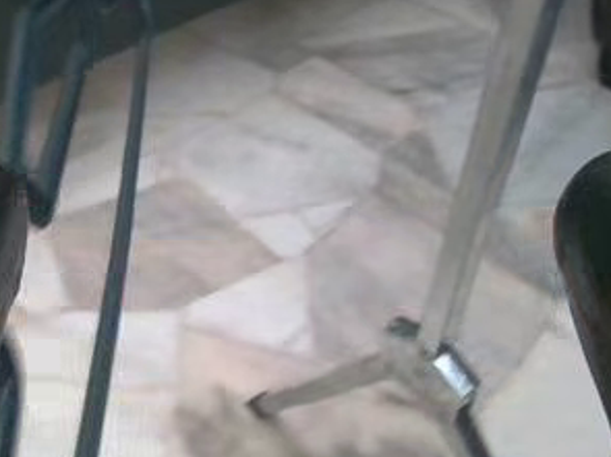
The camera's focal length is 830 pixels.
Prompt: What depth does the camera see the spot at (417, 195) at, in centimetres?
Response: 126.7

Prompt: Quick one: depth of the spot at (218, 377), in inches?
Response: 40.0

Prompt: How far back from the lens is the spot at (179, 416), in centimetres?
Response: 97.3

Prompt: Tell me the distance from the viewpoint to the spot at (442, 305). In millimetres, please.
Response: 612

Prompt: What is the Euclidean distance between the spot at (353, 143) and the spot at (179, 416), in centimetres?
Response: 57.3

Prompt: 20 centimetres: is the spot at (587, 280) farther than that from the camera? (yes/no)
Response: no

